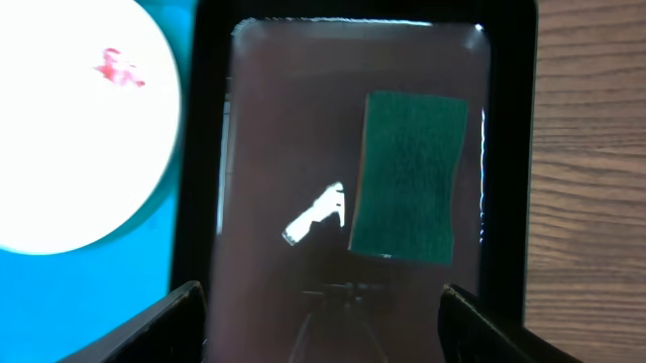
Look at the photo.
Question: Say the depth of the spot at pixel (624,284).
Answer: Depth: 19.2 centimeters.

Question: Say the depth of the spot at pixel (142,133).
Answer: Depth: 22.7 centimeters.

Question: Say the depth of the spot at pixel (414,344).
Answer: Depth: 20.2 centimeters.

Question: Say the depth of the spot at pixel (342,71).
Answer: Depth: 21.6 centimeters.

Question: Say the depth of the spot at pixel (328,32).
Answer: Depth: 21.8 centimeters.

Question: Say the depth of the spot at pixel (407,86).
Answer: Depth: 21.1 centimeters.

